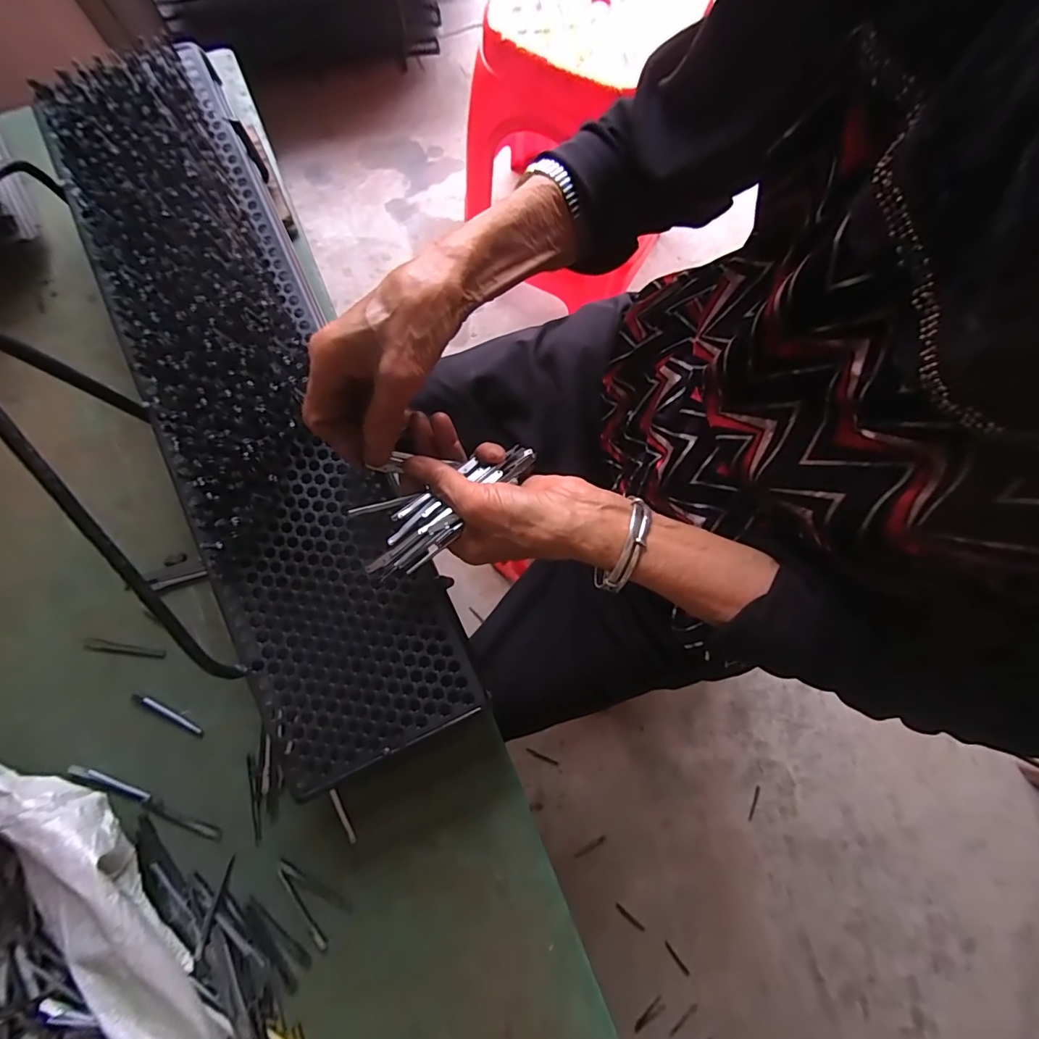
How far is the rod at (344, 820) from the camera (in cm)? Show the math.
Edges: (331, 789), (354, 844)
True size ~ 4.6 cm
Apparent size = sqrt((354 - 331)**2 + (844 - 789)**2) = 60 px
Focal length ~ 480 px
Depth = focal length * true size / apparent size = 480 * 4.6 / 60 = 36.8 cm
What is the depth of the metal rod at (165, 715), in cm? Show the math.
Edges: (133, 694), (204, 734)
True size ~ 6.5 cm
Apparent size = sqrt((204 - 133)**2 + (734 - 694)**2) = 81 px
Depth = focal length * true size / apparent size = 480 * 6.5 / 81 = 38.5 cm
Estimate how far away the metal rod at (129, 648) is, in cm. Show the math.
Edges: (83, 643), (166, 654)
True size ~ 6.8 cm
Apparent size = sqrt((166 - 83)**2 + (654 - 643)**2) = 84 px
Depth = focal length * true size / apparent size = 480 * 6.8 / 84 = 38.9 cm
